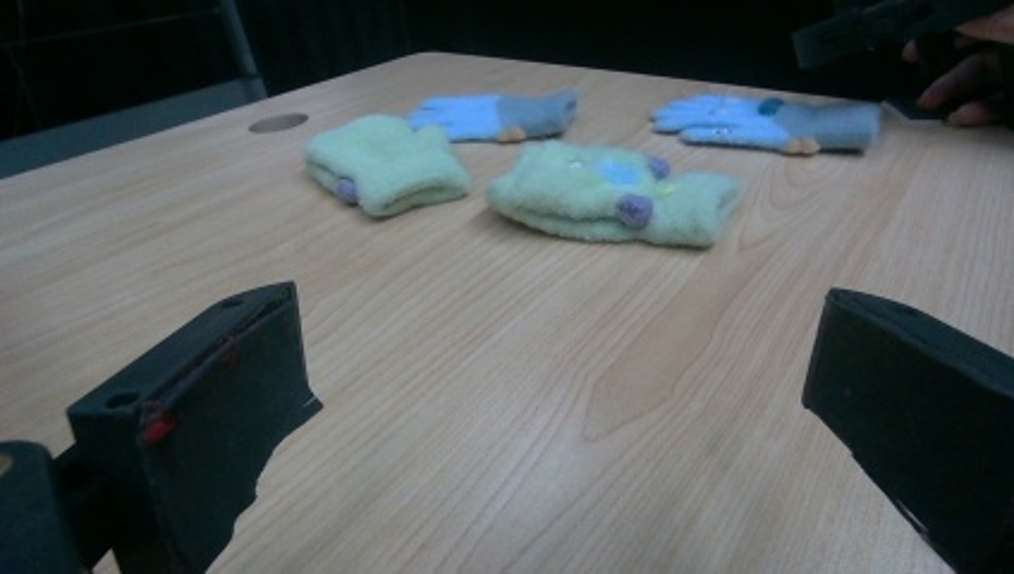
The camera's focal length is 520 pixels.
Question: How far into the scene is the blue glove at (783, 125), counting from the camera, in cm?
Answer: 32.1 cm, roughly.

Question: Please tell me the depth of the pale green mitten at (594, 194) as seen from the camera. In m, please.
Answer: Approximately 0.240 m.

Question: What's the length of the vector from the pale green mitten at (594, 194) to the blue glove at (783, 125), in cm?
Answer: Estimated: 16.5 cm.

